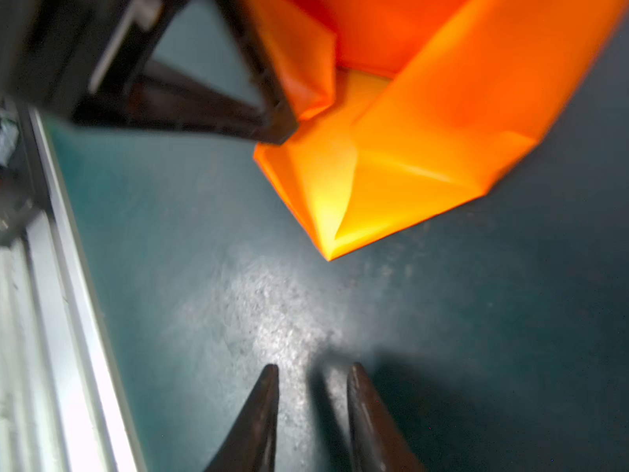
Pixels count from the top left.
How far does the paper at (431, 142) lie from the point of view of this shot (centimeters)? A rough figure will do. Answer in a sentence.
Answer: Its depth is about 10 centimetres.
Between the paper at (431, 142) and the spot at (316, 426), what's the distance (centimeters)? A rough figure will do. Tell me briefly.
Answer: About 11 centimetres apart.
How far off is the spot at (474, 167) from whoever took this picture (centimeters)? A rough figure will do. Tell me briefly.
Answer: Roughly 10 centimetres from the viewpoint.
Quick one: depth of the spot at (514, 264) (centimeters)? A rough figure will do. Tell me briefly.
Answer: About 10 centimetres.
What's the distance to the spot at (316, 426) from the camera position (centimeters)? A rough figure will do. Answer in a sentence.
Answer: It's roughly 11 centimetres from the lens.
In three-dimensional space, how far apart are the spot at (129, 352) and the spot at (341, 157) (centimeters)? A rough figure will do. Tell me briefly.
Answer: Looks like 15 centimetres.
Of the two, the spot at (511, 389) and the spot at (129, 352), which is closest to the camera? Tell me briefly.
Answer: The spot at (511, 389), I think.
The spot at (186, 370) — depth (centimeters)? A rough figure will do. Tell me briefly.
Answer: 13 centimetres, roughly.
